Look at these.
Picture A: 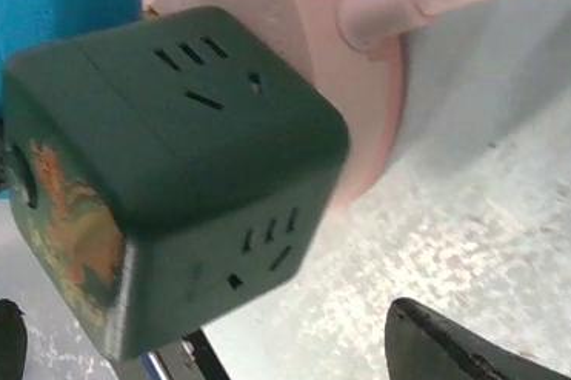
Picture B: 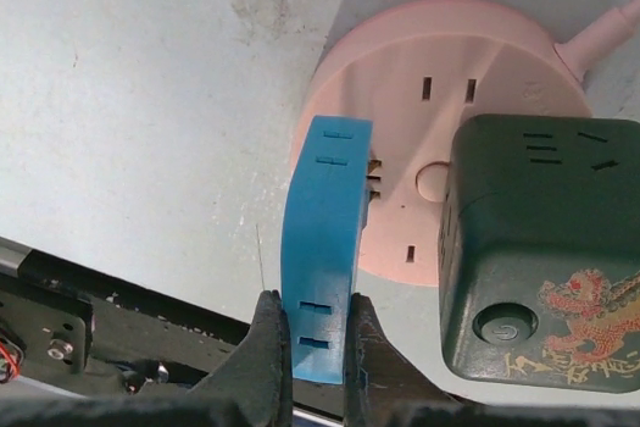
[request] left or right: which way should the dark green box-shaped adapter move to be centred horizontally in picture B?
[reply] Left.
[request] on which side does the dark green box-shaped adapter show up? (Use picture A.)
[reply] Left.
